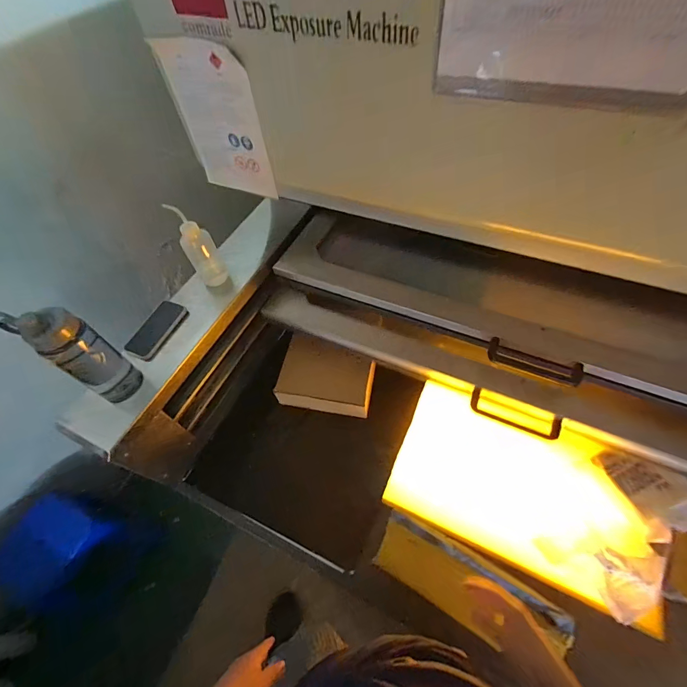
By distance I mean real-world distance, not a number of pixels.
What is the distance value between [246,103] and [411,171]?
346 mm

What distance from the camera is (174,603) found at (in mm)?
1325

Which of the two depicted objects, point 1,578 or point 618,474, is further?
point 1,578

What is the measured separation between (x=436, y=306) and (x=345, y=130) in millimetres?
607

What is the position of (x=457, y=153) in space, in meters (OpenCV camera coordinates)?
(0.206, -0.344, 0.637)

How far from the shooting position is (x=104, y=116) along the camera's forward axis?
1.205 m

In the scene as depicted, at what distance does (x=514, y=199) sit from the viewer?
1.954 feet

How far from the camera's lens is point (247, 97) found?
668 millimetres

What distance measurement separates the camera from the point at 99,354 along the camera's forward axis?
678 mm

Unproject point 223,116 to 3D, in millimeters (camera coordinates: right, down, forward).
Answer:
(-247, -467, 724)

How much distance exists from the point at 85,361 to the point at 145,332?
196mm

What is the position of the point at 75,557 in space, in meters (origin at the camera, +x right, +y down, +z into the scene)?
(-0.918, 0.732, 1.205)

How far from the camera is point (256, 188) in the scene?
0.838 meters

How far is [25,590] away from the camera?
1.220 m

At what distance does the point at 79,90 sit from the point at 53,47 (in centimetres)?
11.3

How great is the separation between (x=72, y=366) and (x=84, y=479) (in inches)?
38.52

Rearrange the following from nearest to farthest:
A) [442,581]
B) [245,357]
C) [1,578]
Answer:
[442,581], [245,357], [1,578]

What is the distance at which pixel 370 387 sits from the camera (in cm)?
99.4

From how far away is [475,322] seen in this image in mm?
1106

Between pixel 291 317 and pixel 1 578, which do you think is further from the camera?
pixel 1 578

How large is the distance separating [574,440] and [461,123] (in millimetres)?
772

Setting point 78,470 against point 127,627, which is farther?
point 78,470

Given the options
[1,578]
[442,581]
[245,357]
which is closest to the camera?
[442,581]
